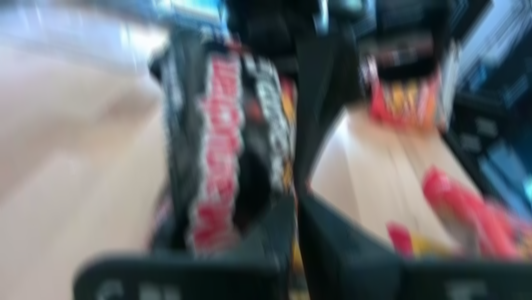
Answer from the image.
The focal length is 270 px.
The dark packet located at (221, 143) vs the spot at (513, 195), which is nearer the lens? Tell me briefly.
the dark packet located at (221, 143)
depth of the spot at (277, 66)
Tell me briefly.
About 17.8 centimetres.
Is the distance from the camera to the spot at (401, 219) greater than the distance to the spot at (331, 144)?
nope
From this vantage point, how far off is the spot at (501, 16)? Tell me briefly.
268.8 centimetres, roughly.
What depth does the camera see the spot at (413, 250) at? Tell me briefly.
Approximately 20.8 centimetres.
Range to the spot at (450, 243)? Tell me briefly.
About 26.6 centimetres.
